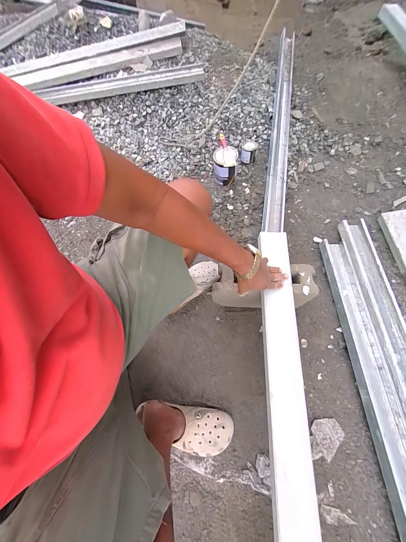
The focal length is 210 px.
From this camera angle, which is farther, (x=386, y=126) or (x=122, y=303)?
(x=386, y=126)

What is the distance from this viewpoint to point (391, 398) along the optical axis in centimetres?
60.0

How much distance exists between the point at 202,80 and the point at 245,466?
5.944 ft

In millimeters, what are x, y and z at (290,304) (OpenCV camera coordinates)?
(233, 87, 549)

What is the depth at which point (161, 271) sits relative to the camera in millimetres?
439

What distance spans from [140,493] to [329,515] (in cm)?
56.3

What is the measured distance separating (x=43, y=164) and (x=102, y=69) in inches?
68.79

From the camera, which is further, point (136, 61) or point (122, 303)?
point (136, 61)

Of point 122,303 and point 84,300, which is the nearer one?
point 84,300

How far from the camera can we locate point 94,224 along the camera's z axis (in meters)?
0.947

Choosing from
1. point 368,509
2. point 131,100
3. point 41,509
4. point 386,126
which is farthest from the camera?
point 131,100

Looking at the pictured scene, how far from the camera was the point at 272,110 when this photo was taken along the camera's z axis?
45.09 inches

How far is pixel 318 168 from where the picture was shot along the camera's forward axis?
987 mm

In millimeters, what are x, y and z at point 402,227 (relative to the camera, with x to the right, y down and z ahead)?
(730, -159, 758)

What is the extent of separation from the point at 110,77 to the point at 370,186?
5.401ft

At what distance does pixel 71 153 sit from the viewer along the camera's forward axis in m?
0.193

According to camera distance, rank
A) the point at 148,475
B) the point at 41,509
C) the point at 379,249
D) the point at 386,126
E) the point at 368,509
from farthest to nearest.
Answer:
the point at 386,126, the point at 379,249, the point at 368,509, the point at 148,475, the point at 41,509

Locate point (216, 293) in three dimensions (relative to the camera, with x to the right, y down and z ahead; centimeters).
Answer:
(4.1, 6.9, 63.6)

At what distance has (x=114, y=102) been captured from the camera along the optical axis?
1314 mm

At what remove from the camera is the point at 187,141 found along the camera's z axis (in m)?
1.096

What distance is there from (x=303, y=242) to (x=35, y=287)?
0.906 metres

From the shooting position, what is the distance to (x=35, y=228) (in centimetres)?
17.4

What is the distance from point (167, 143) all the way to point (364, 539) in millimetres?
1641
